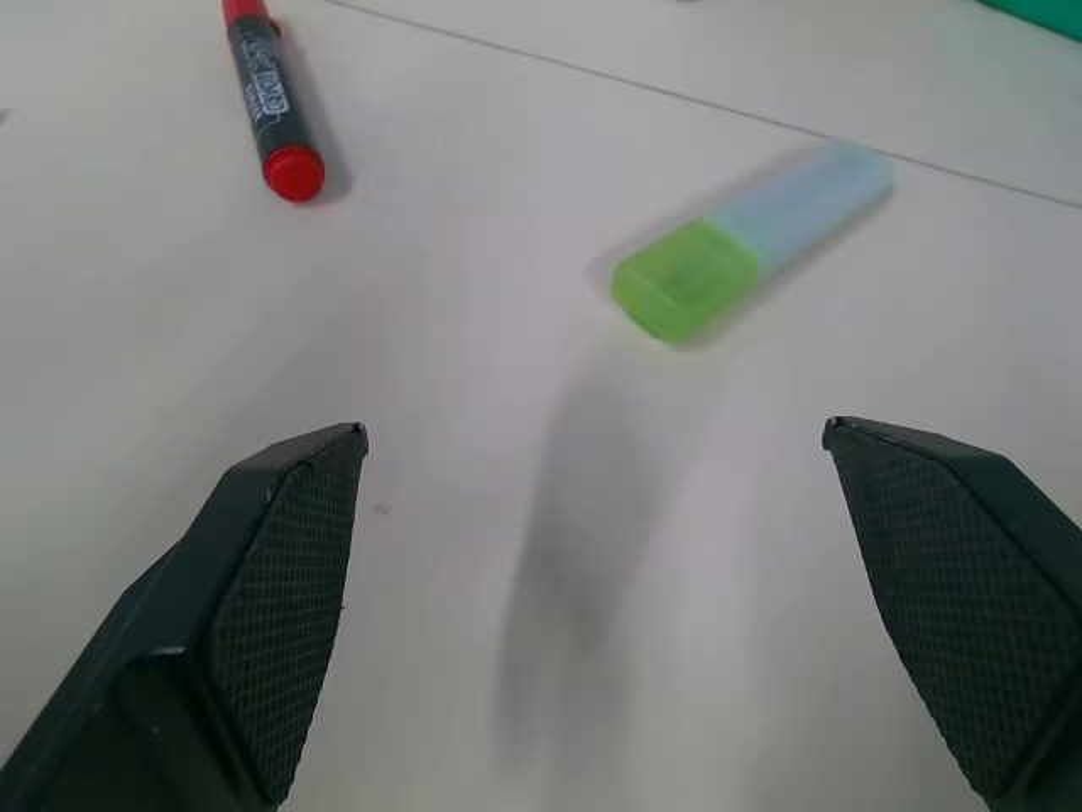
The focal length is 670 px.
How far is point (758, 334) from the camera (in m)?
0.191
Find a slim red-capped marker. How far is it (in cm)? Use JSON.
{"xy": [295, 170], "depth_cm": 20.0}
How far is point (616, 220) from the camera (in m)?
0.217
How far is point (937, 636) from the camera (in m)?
0.075
